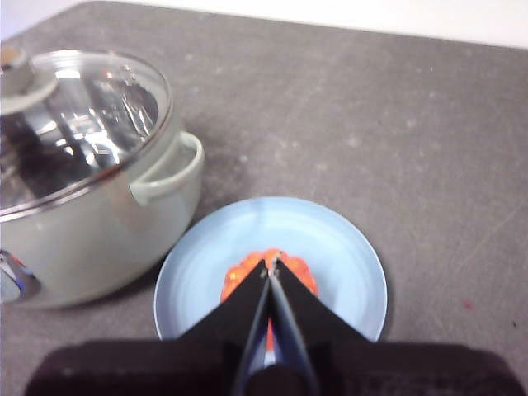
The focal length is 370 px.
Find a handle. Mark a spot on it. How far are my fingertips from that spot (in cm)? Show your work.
Where the fingertips would meet: pixel (270, 268), depth ≈ 13.4 cm
Handle: pixel (143, 190), depth ≈ 28.3 cm
Forward = object depth - fingertip depth = 28.3 - 13.4 = 14.9 cm
Right of the fingertips ≈ -9.6 cm
Down from the fingertips ≈ -3.1 cm
Straight-line distance = √(forward² + right² + down²) = √(14.9² + (-9.6)² + (-3.1)²) = 18.0 cm
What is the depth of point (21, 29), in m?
0.82
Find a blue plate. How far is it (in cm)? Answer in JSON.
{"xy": [301, 227], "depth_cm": 38.6}
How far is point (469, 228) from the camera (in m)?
0.38
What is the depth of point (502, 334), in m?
0.31
